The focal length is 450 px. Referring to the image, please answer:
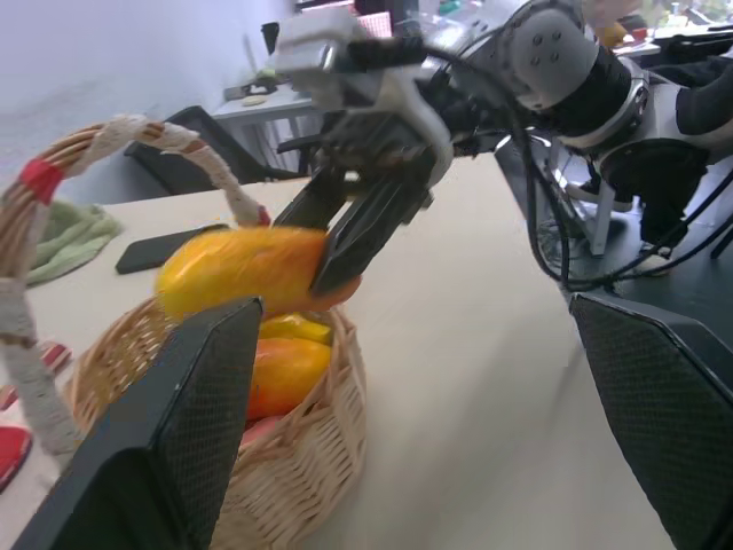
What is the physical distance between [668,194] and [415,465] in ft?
0.870

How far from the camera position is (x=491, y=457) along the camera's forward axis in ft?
1.016

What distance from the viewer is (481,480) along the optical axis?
11.68 inches

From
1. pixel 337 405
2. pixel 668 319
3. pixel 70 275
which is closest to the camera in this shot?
pixel 668 319

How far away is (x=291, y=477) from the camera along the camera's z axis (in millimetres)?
249

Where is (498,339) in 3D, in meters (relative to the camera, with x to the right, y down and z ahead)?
(0.120, 0.058, 0.402)

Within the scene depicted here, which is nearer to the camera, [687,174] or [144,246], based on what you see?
[687,174]

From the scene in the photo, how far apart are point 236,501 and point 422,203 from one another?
186 millimetres

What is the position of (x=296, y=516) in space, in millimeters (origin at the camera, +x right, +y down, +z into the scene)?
(-40, 143, 263)

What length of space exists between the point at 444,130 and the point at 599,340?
0.157 m

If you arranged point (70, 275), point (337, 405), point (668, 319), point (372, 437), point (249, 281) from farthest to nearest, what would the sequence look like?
point (70, 275), point (372, 437), point (337, 405), point (249, 281), point (668, 319)

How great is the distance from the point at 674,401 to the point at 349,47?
0.171 metres

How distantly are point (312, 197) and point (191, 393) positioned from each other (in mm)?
200

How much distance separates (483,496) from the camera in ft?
0.944

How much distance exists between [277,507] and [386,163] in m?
0.198

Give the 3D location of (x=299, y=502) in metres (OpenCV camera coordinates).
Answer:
(-0.038, 0.133, 0.261)

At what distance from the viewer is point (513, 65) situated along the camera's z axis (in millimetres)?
265

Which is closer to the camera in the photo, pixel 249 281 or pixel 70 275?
pixel 249 281

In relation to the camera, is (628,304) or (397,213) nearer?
(628,304)

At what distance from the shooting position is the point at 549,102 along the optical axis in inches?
11.11

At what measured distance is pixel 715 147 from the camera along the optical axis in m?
0.289

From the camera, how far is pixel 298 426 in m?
0.235

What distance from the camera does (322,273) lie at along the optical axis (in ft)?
0.643
